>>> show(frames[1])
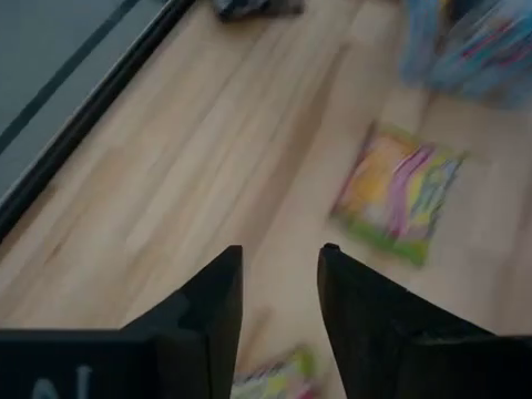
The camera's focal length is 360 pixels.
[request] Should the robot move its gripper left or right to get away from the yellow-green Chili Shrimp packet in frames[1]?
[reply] left
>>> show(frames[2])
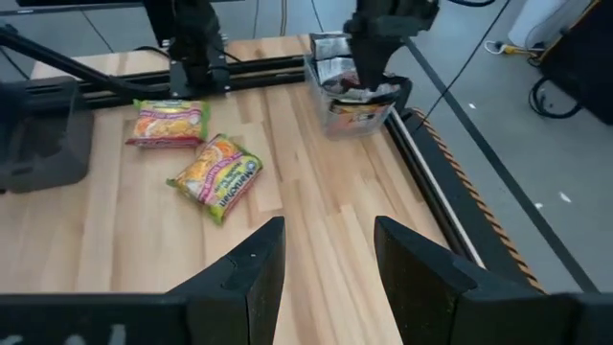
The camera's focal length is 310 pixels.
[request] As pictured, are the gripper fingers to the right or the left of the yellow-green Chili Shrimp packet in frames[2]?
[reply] right
